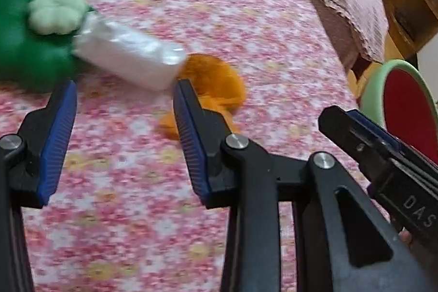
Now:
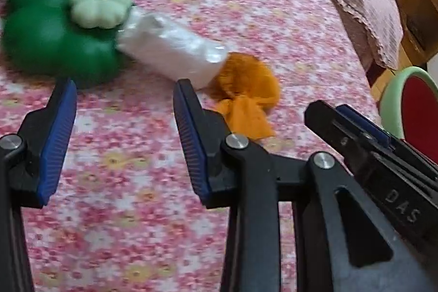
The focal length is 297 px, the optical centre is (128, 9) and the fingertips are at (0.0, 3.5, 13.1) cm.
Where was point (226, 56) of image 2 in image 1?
[186, 58]
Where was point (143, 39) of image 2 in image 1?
[97, 43]
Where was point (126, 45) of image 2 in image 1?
[82, 50]
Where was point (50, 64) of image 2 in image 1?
[12, 70]
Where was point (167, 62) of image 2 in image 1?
[120, 65]
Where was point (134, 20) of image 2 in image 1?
[90, 25]
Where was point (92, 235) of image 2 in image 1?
[54, 234]
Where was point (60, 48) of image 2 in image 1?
[20, 55]
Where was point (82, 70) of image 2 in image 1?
[41, 75]
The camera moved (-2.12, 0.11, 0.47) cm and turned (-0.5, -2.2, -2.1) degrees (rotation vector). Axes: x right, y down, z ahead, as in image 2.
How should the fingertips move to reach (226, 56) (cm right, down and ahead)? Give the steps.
In image 1: (186, 58)
Lens distortion: too large to triangulate
Depth by eye ~ 19.1 cm
Right of the camera ~ 6.6 cm
Down from the camera ~ 3.2 cm
From the fingertips = (right, down, depth) - fingertips = (6.6, 3.2, 19.1) - (0.0, 3.5, 13.1) = (6.6, -0.3, 6.0) cm
Would the fingertips close on that exact spot? no
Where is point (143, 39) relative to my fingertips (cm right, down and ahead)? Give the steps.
In image 1: (97, 43)
Lens distortion: small
Without the rotation = (97, 43) rotated by (0.5, 2.2, 2.1) degrees = (107, 39)
Shift in x = 107 - 143 = -36 px
Pixels from centre = 107 - 128 = -21 px
Depth = (focal length * move right - pixels from centre * move ahead) / shift = (297 * (-2.12) - (-21) * 0.47) / (-36) = (-629.64 - (-9.87)) / (-36) = -619.77 / (-36) = 17.2 cm
Right of the camera = (x - centre x) * depth / focal length = (143 - 128) * 17.2 / 297 = 0.9 cm
Down from the camera = (y - centre y) * depth / focal length = (39 - 9) * 17.2 / 297 = 1.7 cm
From the fingertips = (right, down, depth) - fingertips = (0.9, 1.7, 17.2) - (0.0, 3.5, 13.1) = (0.9, -1.8, 4.1) cm
Would the fingertips close on that exact spot? no
